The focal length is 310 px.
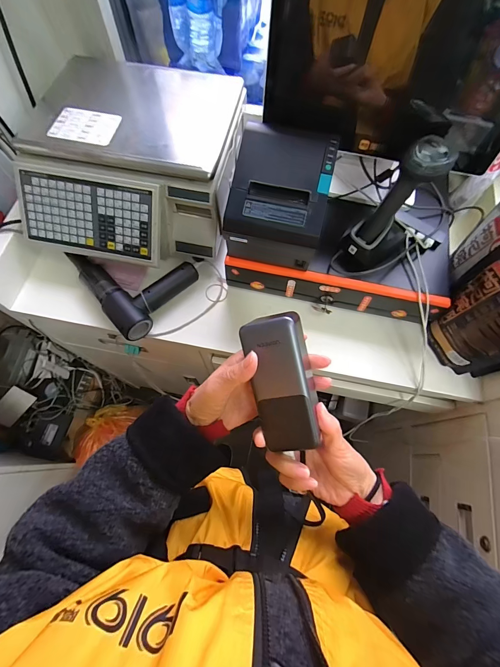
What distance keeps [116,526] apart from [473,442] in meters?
0.618

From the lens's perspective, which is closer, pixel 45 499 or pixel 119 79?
pixel 45 499

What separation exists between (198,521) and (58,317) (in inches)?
23.25

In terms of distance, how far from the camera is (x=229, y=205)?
1.528 ft

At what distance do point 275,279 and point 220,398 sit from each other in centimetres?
33.8

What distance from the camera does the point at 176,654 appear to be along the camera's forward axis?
16.4 cm

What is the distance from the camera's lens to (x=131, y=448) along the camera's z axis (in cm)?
31.2

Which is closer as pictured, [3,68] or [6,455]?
[3,68]

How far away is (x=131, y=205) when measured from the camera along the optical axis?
1.774 ft

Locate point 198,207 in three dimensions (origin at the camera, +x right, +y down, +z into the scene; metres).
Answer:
(-0.096, -0.232, 0.572)

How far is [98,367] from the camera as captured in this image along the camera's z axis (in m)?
1.137

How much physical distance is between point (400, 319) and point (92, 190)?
1.992 ft

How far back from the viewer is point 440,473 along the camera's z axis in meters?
0.659

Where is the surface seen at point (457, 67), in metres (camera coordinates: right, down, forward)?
(0.847, -1.084, 1.264)

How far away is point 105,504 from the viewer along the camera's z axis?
283 mm

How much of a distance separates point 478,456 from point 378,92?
0.866 metres

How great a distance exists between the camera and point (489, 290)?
0.477m

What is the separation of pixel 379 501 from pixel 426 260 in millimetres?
444

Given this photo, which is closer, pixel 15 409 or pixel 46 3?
pixel 46 3

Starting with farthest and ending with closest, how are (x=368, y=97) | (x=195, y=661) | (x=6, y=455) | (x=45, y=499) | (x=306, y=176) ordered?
(x=6, y=455) → (x=368, y=97) → (x=306, y=176) → (x=45, y=499) → (x=195, y=661)

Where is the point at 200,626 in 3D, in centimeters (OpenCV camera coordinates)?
(-2.9, 16.9, 17.9)

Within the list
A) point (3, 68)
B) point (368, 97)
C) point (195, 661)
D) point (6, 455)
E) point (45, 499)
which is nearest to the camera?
point (195, 661)

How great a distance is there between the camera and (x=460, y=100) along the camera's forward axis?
1304 millimetres
